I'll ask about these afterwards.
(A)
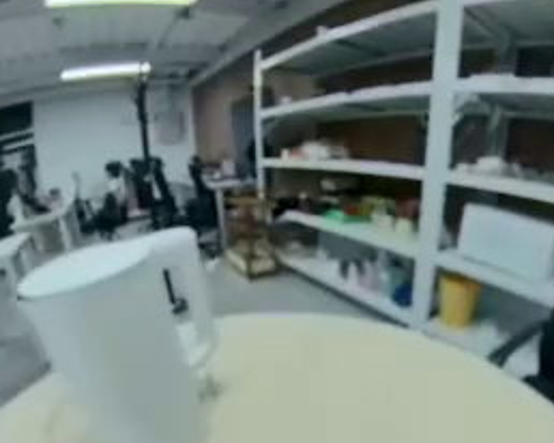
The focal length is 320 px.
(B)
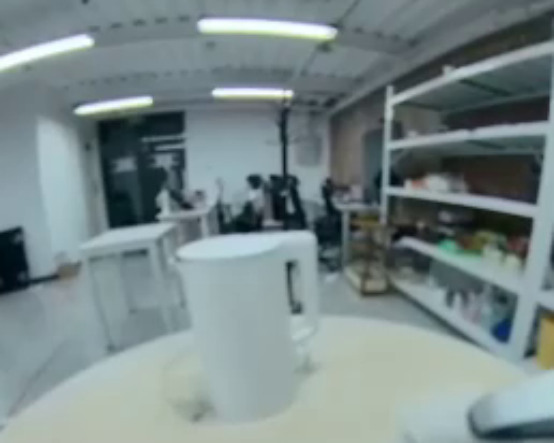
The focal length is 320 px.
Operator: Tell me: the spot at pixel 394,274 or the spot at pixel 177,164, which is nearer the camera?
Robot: spot at pixel 394,274
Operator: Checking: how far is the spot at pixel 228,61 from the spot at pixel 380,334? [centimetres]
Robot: 452
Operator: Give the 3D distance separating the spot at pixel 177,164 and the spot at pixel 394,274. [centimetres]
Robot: 395
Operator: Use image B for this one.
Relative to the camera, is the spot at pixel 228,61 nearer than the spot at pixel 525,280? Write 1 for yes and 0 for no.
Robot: 0
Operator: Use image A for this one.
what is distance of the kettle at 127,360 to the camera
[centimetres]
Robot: 30
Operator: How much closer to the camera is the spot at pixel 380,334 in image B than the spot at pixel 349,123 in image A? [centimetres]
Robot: 207
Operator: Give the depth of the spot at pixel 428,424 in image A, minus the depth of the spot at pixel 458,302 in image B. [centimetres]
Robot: -158
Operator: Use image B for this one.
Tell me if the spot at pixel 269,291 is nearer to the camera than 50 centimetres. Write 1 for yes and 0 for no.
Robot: 1
